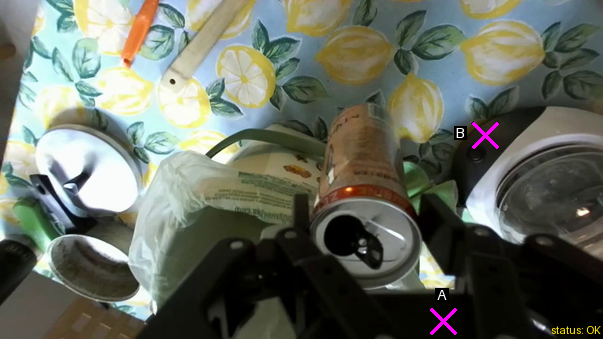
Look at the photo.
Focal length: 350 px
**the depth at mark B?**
Approximately 16.6 in.

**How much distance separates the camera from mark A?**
Estimated at 3.4 in.

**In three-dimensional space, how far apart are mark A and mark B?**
About 15.5 in, straight-line.

